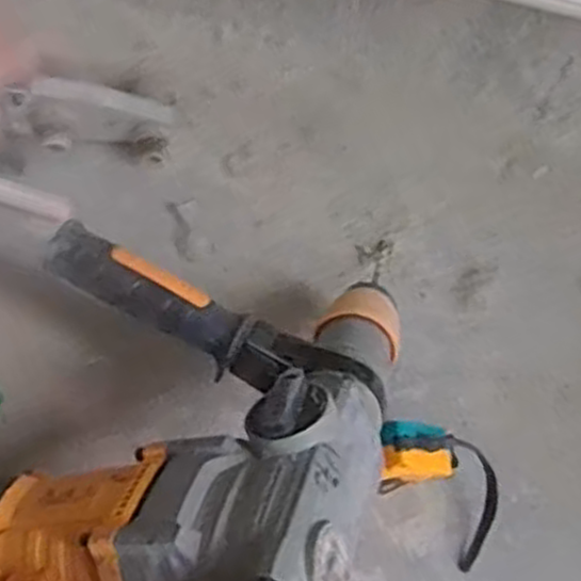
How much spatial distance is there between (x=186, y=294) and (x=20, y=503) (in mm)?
153

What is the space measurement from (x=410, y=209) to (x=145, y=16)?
0.282 meters

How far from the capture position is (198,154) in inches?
27.16

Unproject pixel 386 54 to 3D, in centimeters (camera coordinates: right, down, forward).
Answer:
(7.8, -19.5, 67.1)

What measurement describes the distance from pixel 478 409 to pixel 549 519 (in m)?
0.091

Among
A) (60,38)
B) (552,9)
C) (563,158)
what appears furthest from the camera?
(563,158)

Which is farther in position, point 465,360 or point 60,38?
point 465,360

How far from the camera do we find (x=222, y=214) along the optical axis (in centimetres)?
67.9

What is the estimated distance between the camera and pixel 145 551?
0.408 metres

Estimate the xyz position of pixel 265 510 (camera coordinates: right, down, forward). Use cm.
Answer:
(-1.3, 10.6, 40.7)

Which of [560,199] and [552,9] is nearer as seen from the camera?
[552,9]

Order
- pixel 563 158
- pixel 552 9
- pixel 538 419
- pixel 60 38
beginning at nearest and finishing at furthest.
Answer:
pixel 60 38, pixel 552 9, pixel 538 419, pixel 563 158

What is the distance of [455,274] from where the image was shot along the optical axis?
27.00 inches

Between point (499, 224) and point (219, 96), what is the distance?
0.263 metres

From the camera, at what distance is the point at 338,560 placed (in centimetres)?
40.5

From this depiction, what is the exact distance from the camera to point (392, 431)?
558 millimetres

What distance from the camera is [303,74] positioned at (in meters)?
0.700

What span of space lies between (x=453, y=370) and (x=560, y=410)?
0.088 m

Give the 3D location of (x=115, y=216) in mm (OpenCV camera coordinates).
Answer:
(-145, -62, 672)

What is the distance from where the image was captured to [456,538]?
60.4 cm

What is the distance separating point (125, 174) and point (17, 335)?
159 millimetres

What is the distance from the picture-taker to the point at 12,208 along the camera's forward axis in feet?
2.171

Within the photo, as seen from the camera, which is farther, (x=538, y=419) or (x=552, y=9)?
(x=538, y=419)
